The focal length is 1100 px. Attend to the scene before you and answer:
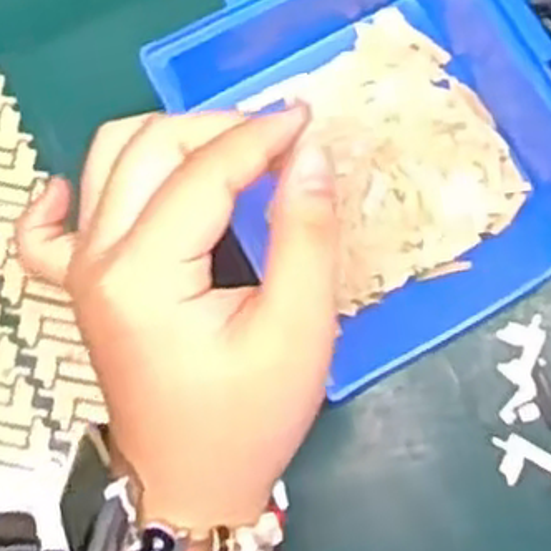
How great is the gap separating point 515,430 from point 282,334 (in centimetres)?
14.2

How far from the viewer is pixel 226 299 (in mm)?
304

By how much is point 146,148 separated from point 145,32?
0.411 ft

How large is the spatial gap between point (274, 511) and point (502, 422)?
11.5 centimetres

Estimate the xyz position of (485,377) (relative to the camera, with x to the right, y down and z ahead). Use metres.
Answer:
(0.079, 0.038, 0.415)

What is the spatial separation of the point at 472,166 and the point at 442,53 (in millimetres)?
50

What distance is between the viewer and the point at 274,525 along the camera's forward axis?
1.089 feet

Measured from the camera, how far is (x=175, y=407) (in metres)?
0.311

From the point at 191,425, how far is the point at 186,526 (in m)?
0.030

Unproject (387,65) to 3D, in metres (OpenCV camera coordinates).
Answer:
(0.044, -0.083, 0.427)

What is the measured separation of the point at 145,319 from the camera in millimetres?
298

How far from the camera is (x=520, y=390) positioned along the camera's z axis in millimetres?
414

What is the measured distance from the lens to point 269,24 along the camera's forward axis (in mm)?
426

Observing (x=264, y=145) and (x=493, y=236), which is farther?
(x=493, y=236)

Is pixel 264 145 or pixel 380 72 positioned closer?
pixel 264 145

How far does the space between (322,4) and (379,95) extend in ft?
0.148

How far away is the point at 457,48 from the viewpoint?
42.9cm

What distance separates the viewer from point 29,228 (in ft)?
1.163

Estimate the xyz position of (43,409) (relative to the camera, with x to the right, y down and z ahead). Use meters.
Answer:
(-0.084, 0.048, 0.418)

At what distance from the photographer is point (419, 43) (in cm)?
43.1

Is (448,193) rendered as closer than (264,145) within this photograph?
No
